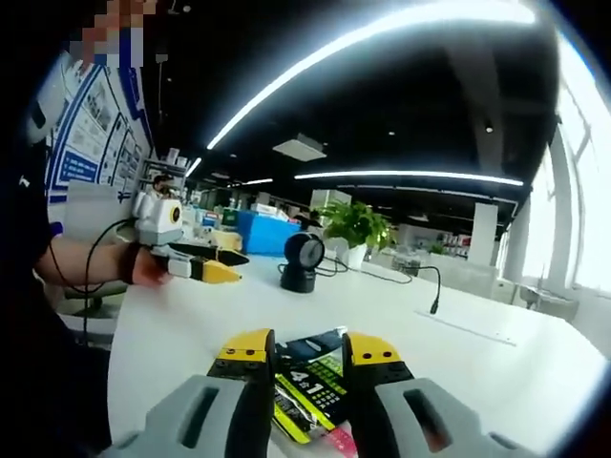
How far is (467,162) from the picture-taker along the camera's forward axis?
9.124ft

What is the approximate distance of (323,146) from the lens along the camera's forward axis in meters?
4.001

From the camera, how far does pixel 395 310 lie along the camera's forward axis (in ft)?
1.428

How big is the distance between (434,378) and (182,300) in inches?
14.94

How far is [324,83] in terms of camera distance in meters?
2.153

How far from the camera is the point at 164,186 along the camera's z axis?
2.650 m

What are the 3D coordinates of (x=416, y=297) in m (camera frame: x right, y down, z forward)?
(0.322, 0.200, 0.579)

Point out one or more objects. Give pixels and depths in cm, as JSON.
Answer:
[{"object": "sheet goods", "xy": [315, 382], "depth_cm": 14.8}, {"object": "white table", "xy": [458, 353], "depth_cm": 23.4}]

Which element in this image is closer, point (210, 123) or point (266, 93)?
point (266, 93)

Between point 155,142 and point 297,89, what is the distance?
15.152 feet

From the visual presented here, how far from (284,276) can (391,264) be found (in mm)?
3880

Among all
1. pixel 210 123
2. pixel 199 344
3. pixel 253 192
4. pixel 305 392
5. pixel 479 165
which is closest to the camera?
pixel 305 392

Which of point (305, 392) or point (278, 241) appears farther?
point (278, 241)

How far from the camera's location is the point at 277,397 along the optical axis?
11.9 cm

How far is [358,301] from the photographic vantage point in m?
0.465

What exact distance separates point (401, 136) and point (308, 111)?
63.04 inches

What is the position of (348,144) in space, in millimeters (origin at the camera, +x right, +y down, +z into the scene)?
(622, -1790, 3679)

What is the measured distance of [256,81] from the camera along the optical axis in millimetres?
2207
